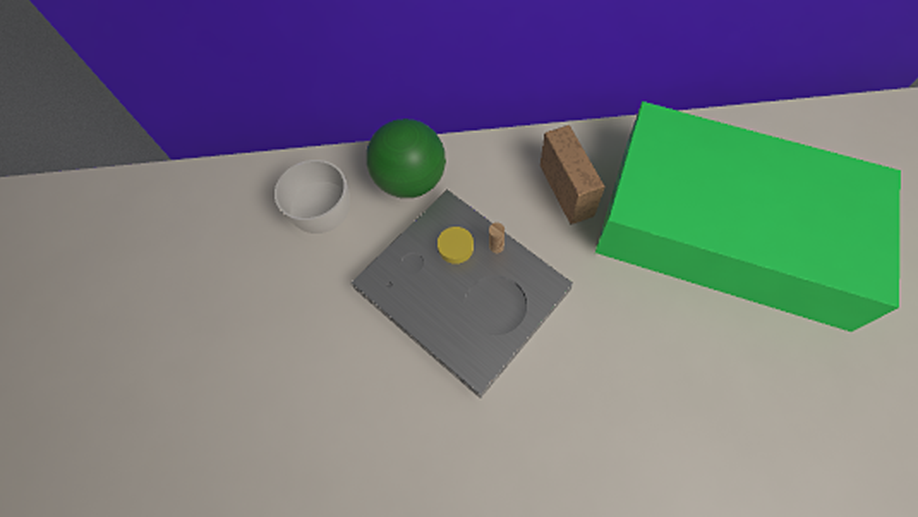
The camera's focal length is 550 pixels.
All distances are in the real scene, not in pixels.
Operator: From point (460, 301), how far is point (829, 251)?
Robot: 275 millimeters
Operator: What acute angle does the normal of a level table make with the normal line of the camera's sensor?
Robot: 25 deg
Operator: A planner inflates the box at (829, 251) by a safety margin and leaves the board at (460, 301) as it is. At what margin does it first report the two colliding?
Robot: 39 millimeters
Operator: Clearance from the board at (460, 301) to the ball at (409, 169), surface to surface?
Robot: 9 millimeters
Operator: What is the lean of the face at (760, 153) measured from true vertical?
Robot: 90 deg
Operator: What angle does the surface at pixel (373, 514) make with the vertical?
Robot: 90 deg
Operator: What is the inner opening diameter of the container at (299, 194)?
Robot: 55 millimeters
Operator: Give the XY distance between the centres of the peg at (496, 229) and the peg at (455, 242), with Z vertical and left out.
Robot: 33 millimeters
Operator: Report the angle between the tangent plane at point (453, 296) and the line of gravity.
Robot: 90 deg
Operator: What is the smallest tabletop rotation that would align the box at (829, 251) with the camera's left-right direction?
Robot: 21 deg
